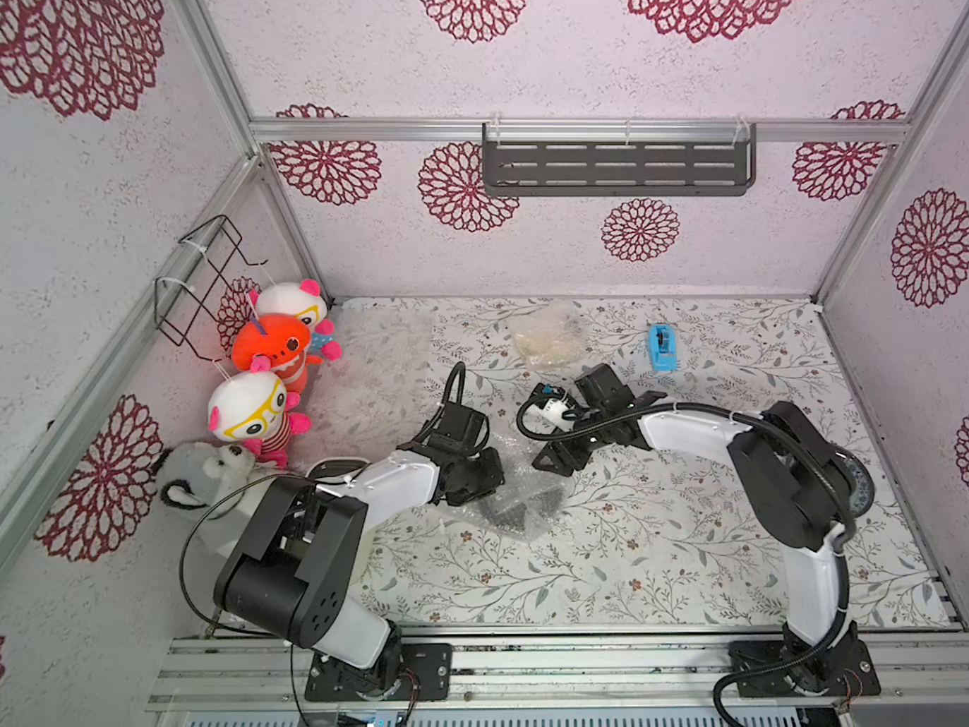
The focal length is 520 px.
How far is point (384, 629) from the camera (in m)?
0.646
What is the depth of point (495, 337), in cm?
117.3
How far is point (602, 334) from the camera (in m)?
1.182
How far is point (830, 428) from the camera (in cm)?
102.3
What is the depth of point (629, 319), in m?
1.210
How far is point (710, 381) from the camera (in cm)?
108.7
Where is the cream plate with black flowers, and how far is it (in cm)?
(546, 334), 111.7 cm
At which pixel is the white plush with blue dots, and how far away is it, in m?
(303, 301), 0.959 m
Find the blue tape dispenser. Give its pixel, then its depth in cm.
(663, 340), 110.7 cm
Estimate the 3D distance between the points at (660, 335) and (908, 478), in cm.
53.8
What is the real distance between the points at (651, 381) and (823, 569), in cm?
55.6
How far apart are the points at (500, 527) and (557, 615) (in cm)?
16.0
